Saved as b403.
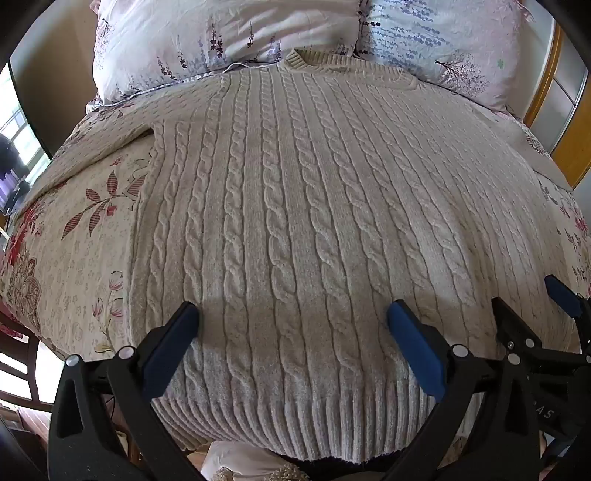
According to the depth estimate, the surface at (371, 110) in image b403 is 215 millimeters from the camera.
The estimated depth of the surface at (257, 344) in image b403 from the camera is 101 millimeters.
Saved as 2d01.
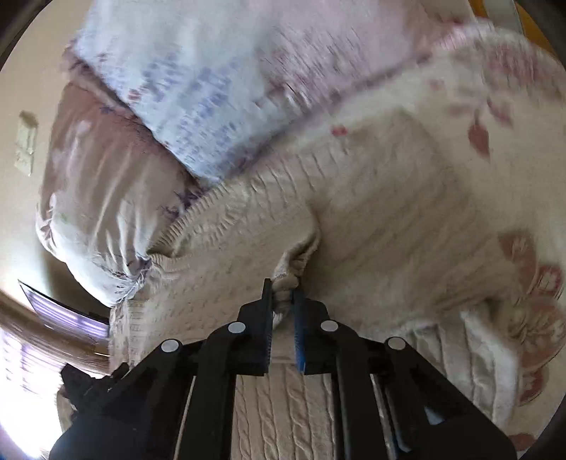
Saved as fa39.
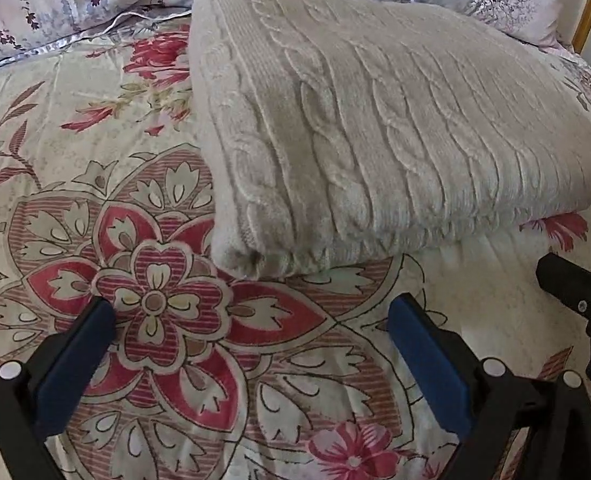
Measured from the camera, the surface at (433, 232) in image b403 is 131 millimeters away.
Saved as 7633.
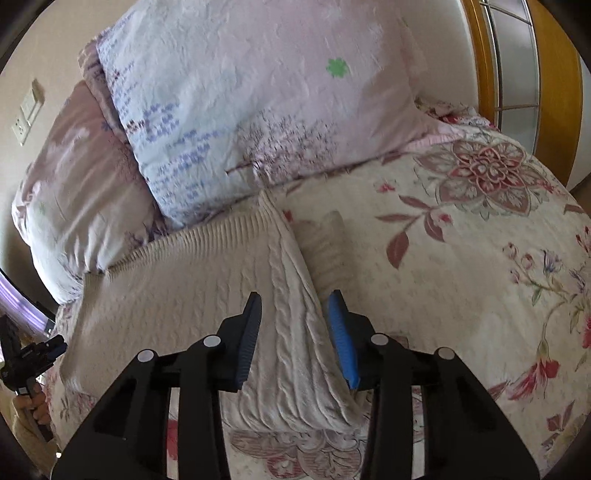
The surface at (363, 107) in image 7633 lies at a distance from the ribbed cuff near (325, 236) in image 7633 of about 150 millimeters.
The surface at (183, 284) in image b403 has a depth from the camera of 117 millimeters.
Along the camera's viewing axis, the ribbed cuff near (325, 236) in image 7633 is 195 millimeters out.
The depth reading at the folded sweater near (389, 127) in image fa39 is 105 millimeters.
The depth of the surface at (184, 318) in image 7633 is 202 millimeters.
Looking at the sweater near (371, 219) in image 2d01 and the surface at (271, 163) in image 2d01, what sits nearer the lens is the sweater near (371, 219) in image 2d01.
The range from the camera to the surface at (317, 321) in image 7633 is 146 millimeters.
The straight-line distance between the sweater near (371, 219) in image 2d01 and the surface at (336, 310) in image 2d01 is 59 millimeters.
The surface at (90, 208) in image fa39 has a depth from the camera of 127 millimeters.
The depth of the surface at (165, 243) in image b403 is 130 millimeters.
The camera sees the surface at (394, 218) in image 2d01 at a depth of 117 millimeters.
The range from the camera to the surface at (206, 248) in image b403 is 128 millimeters.
